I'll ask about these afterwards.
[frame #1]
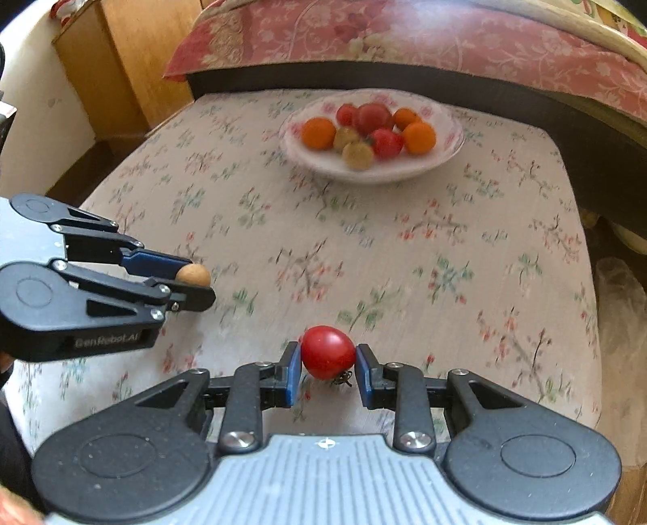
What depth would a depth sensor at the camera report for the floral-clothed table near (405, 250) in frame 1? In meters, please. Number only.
0.216
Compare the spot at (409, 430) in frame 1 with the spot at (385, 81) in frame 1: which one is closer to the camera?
spot at (409, 430) in frame 1
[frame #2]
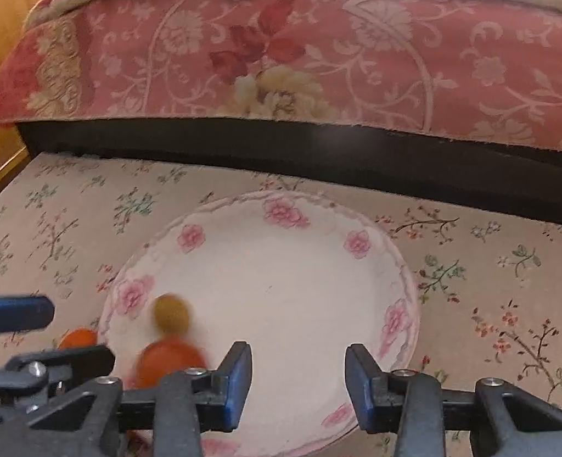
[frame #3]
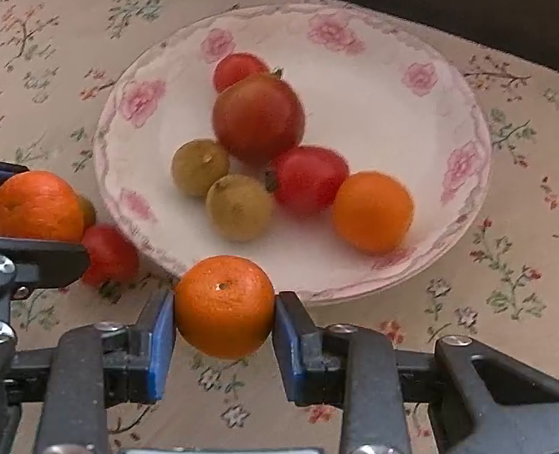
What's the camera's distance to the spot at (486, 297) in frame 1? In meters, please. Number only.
0.186
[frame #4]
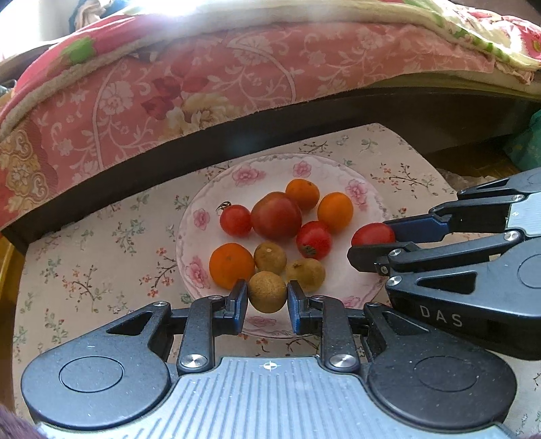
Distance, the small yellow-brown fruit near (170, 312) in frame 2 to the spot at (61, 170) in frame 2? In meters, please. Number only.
0.283
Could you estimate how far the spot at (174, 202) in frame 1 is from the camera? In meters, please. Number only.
0.287
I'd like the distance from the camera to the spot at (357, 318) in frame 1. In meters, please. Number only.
0.193
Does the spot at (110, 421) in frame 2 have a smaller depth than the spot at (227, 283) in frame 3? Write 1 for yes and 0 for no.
1
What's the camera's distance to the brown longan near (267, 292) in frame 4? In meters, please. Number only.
0.141
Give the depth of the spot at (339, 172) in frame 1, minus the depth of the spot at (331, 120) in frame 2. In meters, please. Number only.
-0.075
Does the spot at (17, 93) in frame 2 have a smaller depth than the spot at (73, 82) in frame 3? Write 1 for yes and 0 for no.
0
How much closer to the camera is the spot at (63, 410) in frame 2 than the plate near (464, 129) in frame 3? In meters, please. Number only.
0.165
